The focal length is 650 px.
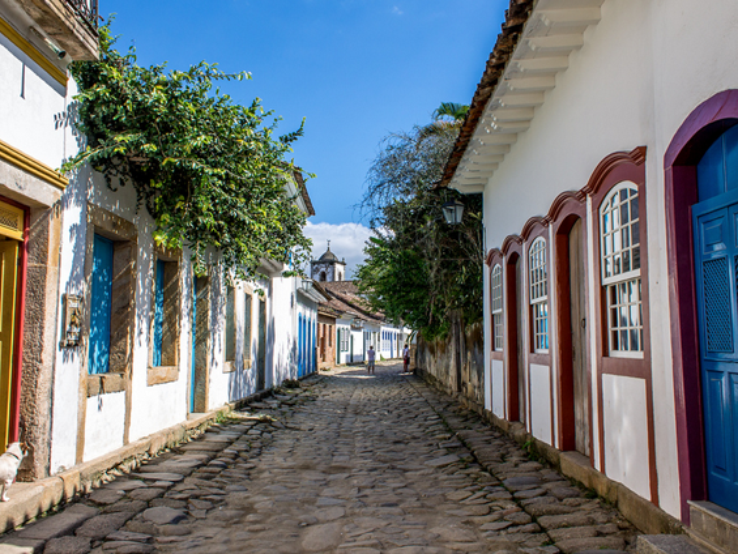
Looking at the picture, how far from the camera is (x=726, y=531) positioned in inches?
130

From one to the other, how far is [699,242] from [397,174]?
9.36 meters

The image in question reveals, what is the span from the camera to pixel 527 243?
7.83 meters

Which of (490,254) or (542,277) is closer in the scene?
(542,277)

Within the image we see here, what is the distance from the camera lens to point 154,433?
24.5 ft

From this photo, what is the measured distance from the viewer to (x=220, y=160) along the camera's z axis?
21.2ft

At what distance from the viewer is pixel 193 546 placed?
423cm

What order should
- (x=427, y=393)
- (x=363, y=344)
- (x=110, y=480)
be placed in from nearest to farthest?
(x=110, y=480) < (x=427, y=393) < (x=363, y=344)

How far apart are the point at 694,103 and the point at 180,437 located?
6814 mm

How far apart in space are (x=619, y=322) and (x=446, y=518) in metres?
2.02

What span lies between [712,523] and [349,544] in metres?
2.18

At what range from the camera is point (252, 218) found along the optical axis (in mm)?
7401

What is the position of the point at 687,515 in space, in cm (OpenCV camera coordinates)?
(185, 138, 374)

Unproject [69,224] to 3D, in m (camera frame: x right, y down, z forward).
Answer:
(-2.55, -0.45, 5.52)

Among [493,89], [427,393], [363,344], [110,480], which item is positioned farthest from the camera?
[363,344]

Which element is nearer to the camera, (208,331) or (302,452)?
(302,452)

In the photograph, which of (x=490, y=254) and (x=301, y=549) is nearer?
(x=301, y=549)

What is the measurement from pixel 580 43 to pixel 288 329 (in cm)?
1382

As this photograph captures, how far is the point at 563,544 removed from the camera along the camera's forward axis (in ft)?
13.4

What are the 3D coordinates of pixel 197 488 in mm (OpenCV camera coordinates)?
(-1550, 1911, 5860)

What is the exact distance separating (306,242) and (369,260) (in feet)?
22.2

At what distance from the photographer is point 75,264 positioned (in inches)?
221

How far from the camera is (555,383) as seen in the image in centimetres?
664
